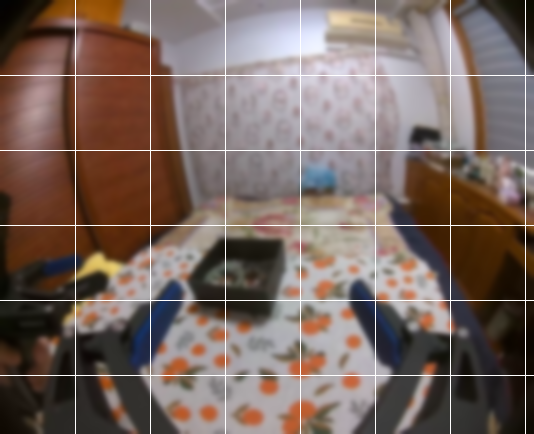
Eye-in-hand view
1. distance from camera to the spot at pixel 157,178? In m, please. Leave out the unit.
1.19
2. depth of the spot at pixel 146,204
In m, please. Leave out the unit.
1.10
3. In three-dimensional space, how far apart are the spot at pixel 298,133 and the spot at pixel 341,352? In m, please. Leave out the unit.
2.06
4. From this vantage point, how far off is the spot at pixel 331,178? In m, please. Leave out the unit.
1.98
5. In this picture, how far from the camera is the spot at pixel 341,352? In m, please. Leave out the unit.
0.21
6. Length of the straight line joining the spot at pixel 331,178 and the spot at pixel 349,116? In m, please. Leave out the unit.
0.69
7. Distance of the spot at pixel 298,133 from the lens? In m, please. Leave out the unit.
1.94
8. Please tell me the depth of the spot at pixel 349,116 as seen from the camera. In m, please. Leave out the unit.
1.73
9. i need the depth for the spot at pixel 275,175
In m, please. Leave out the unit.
2.17
